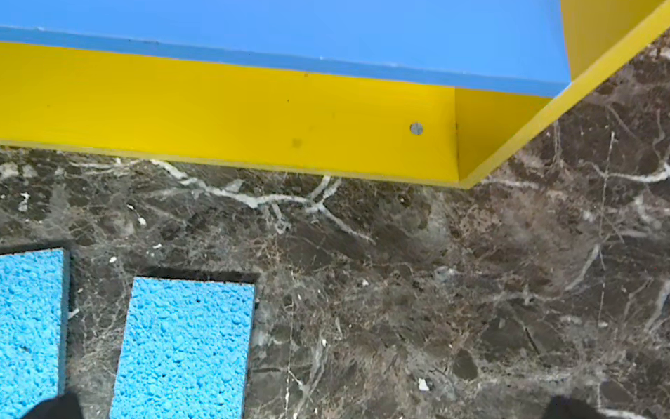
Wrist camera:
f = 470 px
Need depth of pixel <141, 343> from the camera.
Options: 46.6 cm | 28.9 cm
28.9 cm
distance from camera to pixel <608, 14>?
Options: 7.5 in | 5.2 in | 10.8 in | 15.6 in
7.5 in
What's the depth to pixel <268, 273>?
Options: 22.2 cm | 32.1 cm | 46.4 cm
32.1 cm
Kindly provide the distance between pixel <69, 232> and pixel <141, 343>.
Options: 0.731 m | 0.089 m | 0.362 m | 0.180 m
0.089 m
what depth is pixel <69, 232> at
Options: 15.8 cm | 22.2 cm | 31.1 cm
31.1 cm
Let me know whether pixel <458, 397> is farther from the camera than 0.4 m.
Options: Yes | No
No
